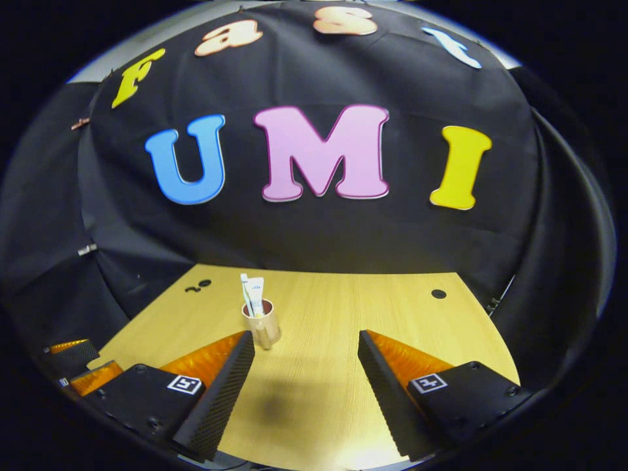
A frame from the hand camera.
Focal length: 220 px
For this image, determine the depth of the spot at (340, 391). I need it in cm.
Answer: About 31.0 cm.
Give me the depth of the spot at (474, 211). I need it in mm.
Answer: Roughly 544 mm.
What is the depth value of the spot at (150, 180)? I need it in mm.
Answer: Approximately 574 mm.
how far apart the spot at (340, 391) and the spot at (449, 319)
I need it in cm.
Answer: Looks like 37.7 cm.
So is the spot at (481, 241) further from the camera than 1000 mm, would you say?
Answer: Nope.
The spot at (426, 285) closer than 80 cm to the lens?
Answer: Yep.
